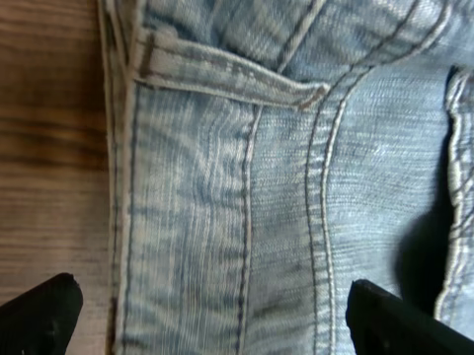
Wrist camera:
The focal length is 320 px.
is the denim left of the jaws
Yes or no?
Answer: no
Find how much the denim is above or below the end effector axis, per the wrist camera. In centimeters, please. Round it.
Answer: 5 cm up
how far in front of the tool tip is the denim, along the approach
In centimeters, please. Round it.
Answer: about 3 cm
